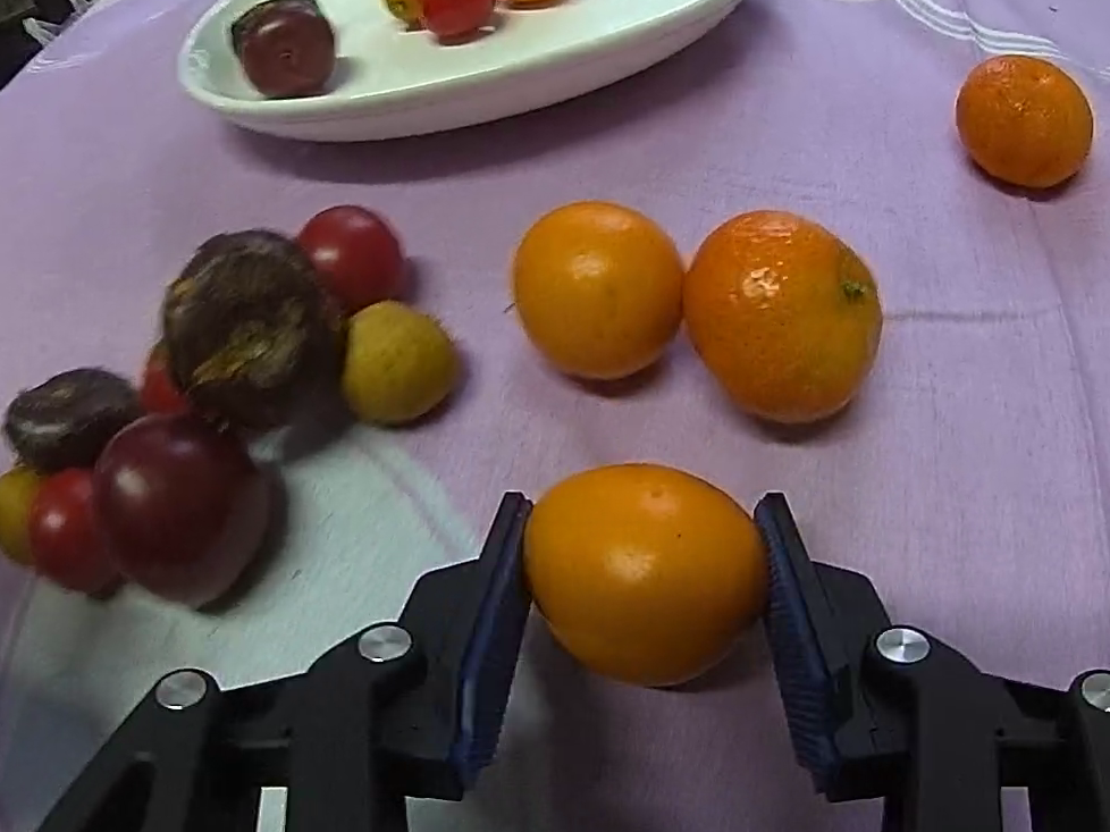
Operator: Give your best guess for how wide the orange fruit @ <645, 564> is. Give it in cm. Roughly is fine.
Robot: around 4 cm
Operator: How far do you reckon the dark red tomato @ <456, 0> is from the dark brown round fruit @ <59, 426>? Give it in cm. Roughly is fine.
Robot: around 20 cm
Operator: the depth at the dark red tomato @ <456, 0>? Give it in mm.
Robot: around 239 mm
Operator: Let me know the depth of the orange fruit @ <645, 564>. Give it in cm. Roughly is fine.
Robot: around 10 cm
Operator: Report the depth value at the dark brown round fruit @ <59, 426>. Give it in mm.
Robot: around 127 mm
